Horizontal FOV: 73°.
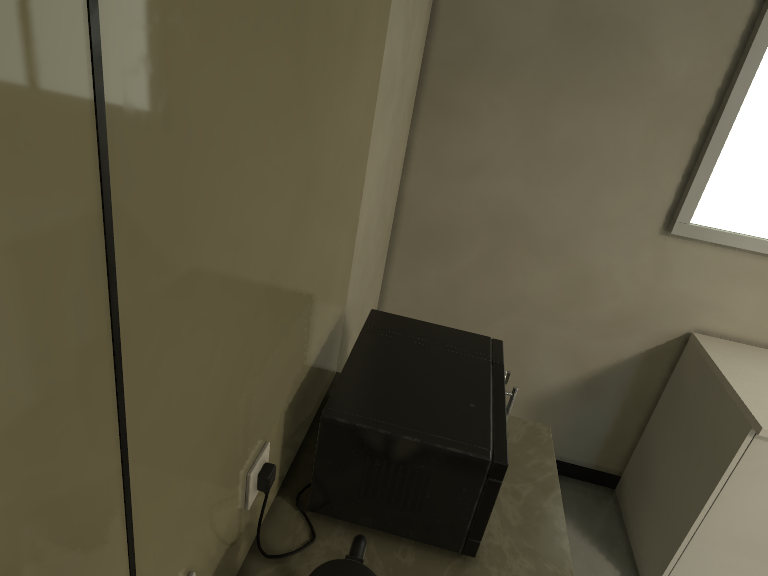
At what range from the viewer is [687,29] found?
5.738 feet

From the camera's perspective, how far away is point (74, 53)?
0.302 metres

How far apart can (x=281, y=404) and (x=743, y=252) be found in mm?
1920

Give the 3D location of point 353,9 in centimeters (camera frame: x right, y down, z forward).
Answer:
(-5.0, -45.7, 84.9)

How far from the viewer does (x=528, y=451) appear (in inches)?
54.17

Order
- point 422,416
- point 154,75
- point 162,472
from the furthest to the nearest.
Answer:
1. point 422,416
2. point 162,472
3. point 154,75

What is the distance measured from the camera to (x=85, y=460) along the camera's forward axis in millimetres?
405

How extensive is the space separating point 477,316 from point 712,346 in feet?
3.060

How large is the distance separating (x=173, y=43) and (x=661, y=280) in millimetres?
2148

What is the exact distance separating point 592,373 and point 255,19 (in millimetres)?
2202

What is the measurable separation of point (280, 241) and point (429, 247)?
1.524m

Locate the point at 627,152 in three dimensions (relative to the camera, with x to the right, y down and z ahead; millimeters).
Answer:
(912, -507, 1936)

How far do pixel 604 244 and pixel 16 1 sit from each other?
212.2cm

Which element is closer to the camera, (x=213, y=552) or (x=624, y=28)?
(x=213, y=552)

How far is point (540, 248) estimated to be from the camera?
7.034 feet

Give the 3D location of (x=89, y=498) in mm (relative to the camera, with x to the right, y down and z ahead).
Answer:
(-240, 172, 422)

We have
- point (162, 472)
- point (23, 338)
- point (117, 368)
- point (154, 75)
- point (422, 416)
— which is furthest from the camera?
point (422, 416)

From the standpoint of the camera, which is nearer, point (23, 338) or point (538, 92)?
point (23, 338)

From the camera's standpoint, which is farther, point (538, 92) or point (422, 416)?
point (538, 92)

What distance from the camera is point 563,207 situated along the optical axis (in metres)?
2.060

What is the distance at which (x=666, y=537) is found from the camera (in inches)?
78.34

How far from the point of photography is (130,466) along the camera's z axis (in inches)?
18.72

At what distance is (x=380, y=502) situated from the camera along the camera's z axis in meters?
1.027
